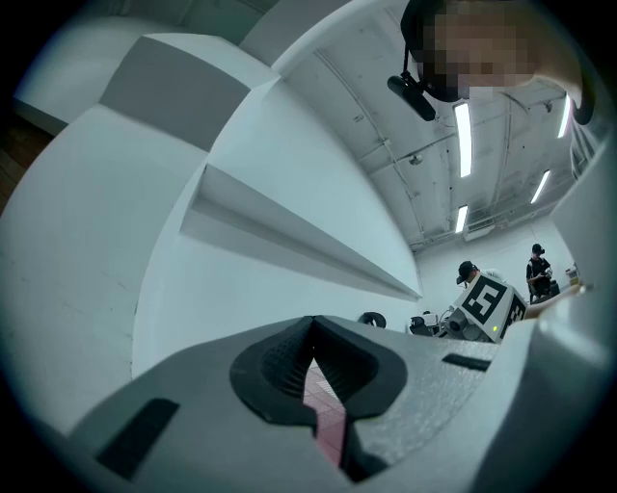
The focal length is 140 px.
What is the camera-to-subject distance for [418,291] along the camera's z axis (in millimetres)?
3105

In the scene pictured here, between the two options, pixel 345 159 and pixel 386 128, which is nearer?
pixel 345 159

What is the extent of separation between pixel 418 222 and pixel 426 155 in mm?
1762

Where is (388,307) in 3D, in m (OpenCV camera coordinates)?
(0.926, 0.726, 1.498)

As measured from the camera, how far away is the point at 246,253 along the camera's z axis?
1.655 feet

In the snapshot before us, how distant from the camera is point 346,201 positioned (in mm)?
949

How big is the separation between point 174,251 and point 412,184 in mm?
3346

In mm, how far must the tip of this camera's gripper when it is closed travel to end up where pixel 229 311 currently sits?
414

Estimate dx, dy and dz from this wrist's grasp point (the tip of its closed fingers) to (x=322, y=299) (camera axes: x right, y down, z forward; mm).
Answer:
(59, 228, 612)

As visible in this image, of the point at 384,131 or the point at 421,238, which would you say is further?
the point at 421,238

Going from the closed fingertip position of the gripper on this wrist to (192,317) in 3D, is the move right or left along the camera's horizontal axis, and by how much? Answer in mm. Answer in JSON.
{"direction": "left", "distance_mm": 331}

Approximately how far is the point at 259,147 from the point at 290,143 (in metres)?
0.250

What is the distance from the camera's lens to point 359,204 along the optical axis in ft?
3.790

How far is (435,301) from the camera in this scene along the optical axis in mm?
3592

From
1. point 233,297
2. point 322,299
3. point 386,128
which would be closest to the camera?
point 233,297

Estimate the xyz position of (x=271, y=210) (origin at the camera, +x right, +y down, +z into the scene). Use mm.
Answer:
(-136, -126, 504)

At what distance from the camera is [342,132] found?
1.527 metres

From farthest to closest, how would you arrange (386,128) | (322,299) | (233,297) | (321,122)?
(386,128), (321,122), (322,299), (233,297)

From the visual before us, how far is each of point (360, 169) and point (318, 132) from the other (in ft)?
2.967

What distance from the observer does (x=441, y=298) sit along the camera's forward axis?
3494 mm

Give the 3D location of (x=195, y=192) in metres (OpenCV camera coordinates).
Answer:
(-0.336, -0.158, 0.351)

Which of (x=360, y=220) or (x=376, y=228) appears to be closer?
(x=360, y=220)

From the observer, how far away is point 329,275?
82.8cm

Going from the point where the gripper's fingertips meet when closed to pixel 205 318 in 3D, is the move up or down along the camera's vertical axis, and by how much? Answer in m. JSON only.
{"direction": "down", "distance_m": 0.155}

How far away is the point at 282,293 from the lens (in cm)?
56.5

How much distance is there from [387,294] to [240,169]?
5.950ft

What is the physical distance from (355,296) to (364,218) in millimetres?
627
